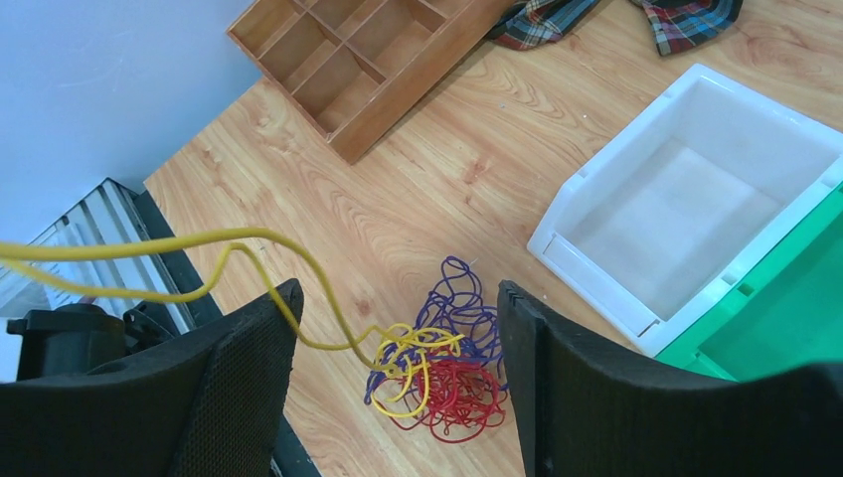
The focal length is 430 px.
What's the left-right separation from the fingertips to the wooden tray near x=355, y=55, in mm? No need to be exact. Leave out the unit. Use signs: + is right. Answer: -62
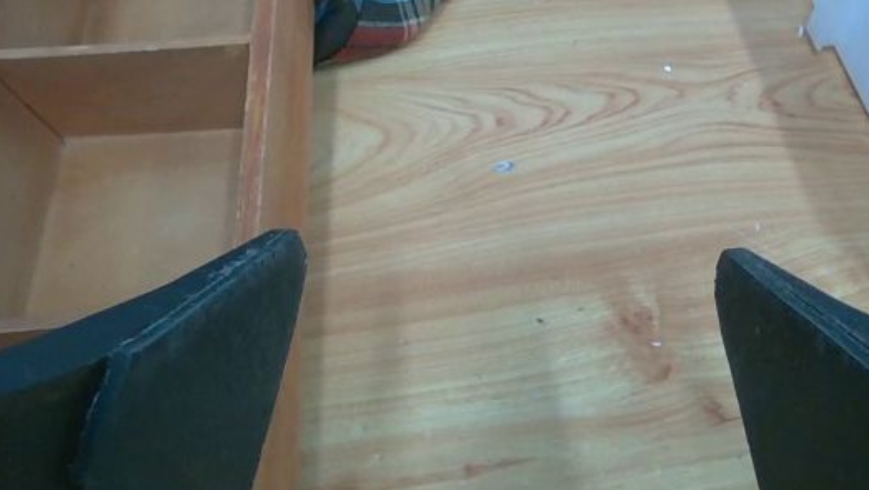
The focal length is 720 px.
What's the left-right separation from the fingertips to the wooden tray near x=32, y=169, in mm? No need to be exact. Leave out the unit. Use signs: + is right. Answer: -158
